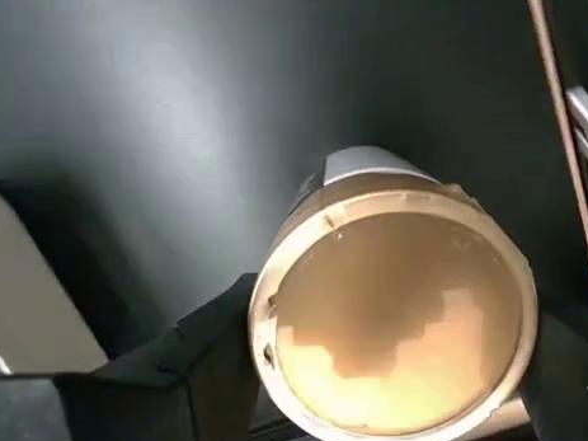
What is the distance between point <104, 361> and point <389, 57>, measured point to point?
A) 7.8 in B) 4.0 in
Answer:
A
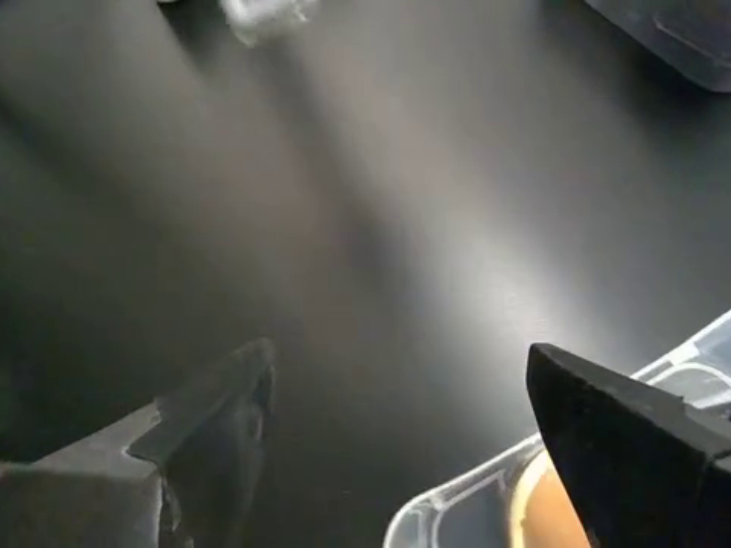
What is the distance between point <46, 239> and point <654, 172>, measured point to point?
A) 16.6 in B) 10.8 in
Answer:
A
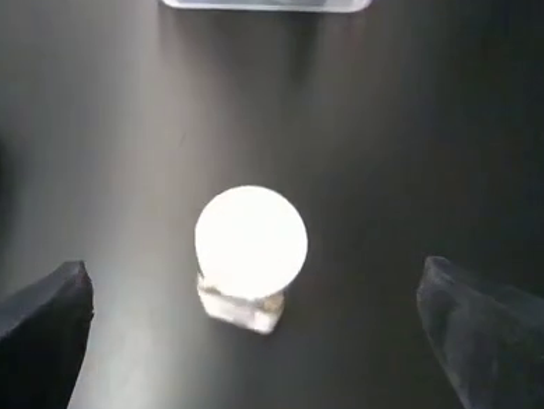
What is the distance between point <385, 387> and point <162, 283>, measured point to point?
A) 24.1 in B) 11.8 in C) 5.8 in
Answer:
C
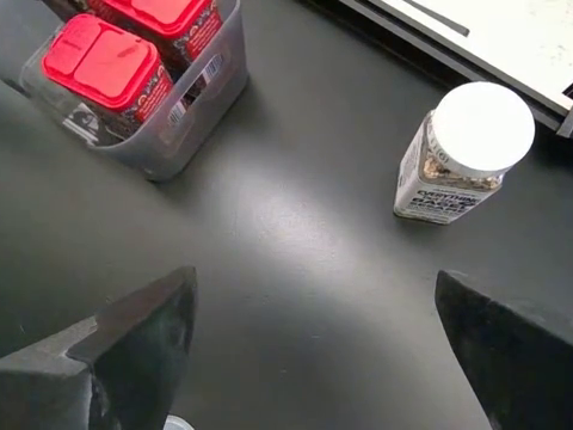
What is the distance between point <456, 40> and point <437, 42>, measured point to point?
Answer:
0.5 in
